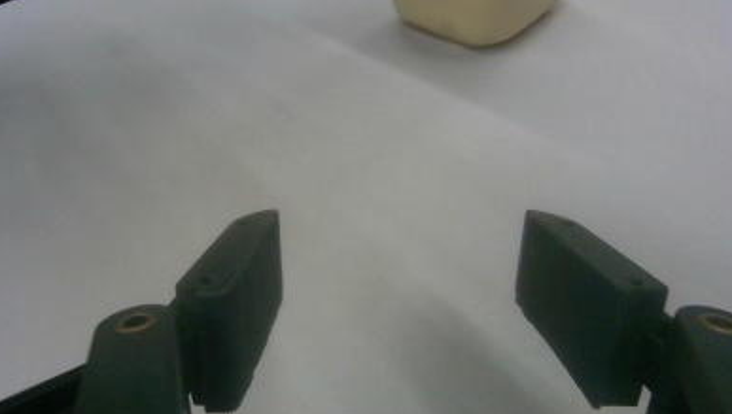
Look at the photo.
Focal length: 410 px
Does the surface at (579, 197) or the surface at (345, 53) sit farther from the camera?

The surface at (345, 53) is the farther one.

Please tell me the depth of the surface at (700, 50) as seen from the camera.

I'd estimate 0.201 meters.

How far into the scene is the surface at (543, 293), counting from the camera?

0.087 meters, roughly.

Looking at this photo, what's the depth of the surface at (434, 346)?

About 0.131 meters.

